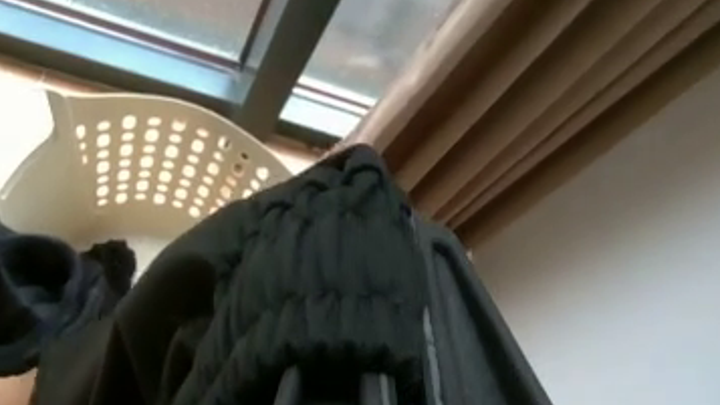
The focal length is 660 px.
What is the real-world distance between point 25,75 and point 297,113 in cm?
51.3

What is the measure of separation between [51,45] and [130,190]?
35.8cm

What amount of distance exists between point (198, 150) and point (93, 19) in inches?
17.33

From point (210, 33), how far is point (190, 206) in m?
0.375

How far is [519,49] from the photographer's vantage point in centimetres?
84.9

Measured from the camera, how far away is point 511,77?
88.1 centimetres

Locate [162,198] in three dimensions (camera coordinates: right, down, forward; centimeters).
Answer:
(-33.9, -0.6, 111.3)

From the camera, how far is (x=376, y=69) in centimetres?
129.7

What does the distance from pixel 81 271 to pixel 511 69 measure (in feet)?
1.981

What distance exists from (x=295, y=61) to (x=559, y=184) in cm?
47.4

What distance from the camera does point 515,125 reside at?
942 mm

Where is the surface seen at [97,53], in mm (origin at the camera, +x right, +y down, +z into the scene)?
(-497, -281, 1250)

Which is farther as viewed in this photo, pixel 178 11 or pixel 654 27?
pixel 178 11

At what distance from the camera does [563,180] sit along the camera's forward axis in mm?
1061

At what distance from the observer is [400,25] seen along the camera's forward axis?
1.197m

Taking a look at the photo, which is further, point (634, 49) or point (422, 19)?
point (422, 19)

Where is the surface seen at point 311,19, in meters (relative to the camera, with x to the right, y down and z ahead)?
(-0.075, -0.278, 1.026)

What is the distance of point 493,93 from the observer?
35.64 inches

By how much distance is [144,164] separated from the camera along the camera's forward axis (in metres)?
1.045

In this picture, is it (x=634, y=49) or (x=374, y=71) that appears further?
(x=374, y=71)

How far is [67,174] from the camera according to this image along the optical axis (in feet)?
3.037
